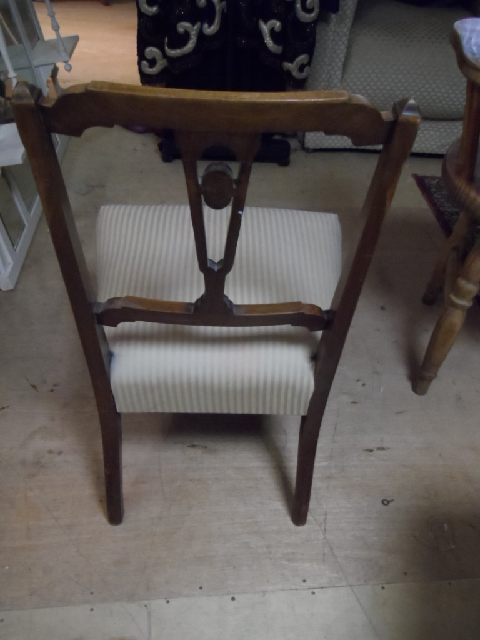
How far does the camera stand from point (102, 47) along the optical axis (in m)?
2.94

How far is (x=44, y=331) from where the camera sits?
1388 mm

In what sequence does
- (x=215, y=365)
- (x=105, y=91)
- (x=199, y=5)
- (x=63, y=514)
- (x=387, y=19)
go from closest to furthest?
(x=105, y=91) < (x=215, y=365) < (x=63, y=514) < (x=199, y=5) < (x=387, y=19)

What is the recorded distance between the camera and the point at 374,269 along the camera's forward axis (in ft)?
5.32

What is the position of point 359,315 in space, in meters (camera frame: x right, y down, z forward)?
(0.37, -0.01, 1.48)

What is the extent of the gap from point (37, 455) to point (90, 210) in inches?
38.7

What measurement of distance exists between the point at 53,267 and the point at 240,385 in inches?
41.2

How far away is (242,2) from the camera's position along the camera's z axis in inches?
61.6

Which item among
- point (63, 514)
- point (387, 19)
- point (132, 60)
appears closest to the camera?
point (63, 514)

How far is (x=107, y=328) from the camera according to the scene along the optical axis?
2.57 ft

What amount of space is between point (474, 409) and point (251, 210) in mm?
808

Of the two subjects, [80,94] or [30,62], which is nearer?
[80,94]

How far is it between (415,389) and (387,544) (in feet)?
1.39

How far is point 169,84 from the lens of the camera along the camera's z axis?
1.78 meters

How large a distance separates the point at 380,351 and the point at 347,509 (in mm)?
487

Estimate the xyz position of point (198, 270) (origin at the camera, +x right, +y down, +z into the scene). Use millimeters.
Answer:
(-73, -86, 842)

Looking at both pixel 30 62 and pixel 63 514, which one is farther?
pixel 30 62

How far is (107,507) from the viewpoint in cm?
101

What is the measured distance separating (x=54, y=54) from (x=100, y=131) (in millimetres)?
427

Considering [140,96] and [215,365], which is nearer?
[140,96]

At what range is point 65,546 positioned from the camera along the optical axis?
3.27ft

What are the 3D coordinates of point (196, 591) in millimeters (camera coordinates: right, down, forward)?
(-86, 539, 949)

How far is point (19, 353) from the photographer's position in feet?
4.37
